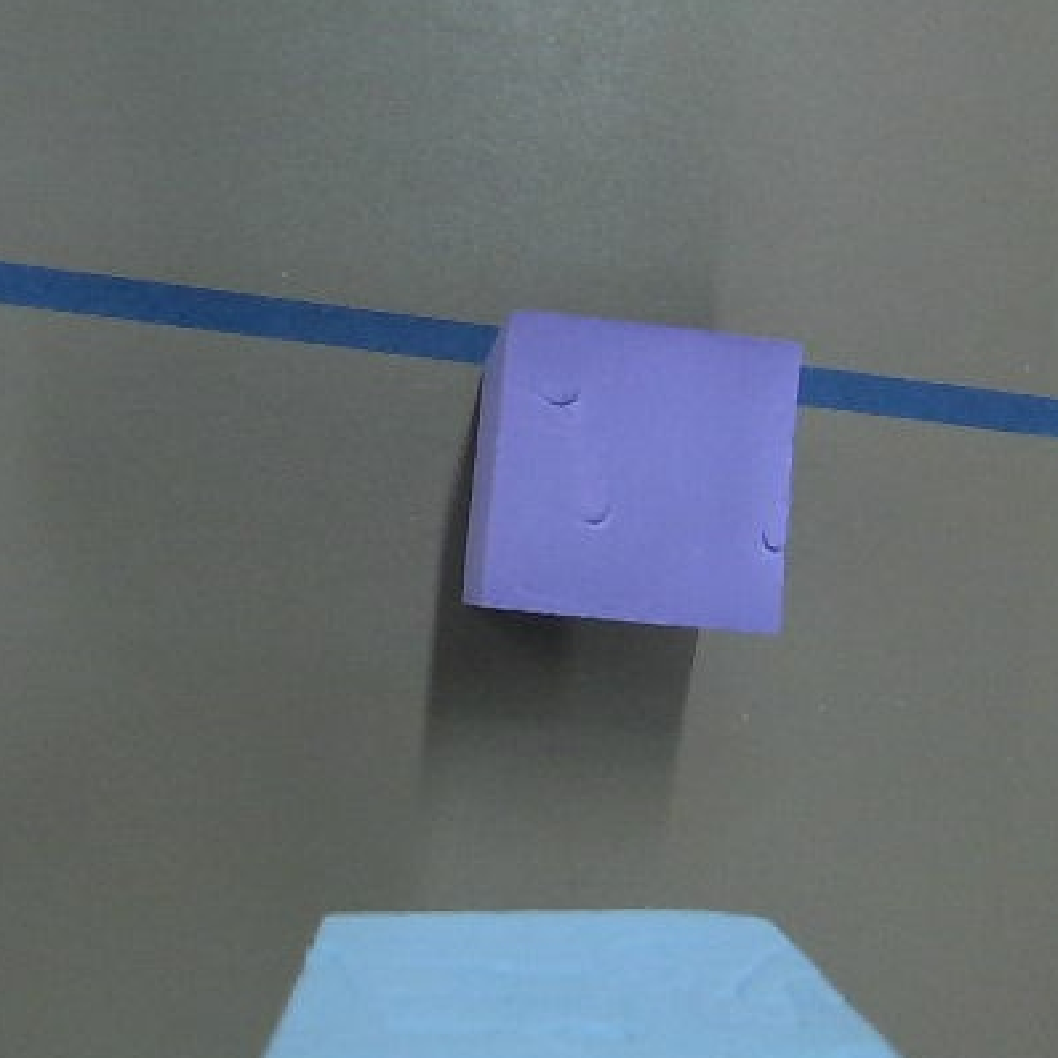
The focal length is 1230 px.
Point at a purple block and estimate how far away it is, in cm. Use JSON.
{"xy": [632, 443], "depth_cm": 24.9}
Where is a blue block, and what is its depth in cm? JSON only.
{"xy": [515, 1056], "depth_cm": 11.4}
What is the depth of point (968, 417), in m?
0.315
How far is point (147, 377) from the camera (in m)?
0.302
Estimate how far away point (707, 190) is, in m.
0.312
